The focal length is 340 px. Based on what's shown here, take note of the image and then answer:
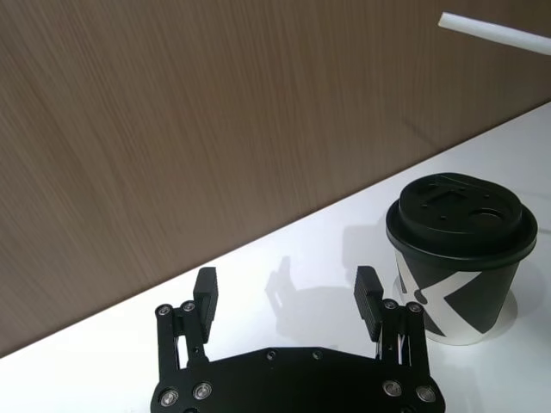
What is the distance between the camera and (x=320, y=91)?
0.386 metres

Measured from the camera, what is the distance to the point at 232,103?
0.348 meters

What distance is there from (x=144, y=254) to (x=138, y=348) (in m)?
0.101

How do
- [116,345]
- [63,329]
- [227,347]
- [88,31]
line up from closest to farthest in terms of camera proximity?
[88,31], [227,347], [116,345], [63,329]

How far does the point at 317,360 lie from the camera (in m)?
0.103

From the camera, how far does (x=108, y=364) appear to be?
0.328m

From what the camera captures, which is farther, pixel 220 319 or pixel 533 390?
pixel 220 319

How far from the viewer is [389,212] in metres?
0.230

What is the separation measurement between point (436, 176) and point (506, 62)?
40.1 centimetres

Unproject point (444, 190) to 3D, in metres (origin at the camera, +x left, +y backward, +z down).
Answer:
(-0.111, -0.221, -0.013)

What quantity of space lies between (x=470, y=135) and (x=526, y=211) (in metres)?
0.398

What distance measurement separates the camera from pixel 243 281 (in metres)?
0.385

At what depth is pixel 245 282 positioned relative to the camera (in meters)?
0.383

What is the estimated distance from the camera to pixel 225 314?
13.72 inches

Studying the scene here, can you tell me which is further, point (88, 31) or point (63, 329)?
point (63, 329)

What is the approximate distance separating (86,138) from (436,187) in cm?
29.3

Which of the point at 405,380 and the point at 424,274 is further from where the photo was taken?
the point at 424,274

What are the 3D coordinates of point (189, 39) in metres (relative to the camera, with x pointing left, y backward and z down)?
(0.077, -0.303, -0.154)

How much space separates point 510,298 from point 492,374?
7.9 centimetres

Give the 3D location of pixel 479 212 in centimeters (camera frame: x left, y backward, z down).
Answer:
(-12.1, -20.0, 0.1)

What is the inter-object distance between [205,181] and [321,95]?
165mm

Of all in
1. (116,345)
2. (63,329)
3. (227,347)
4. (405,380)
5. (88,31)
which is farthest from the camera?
(63,329)

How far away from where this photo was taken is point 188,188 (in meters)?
0.370
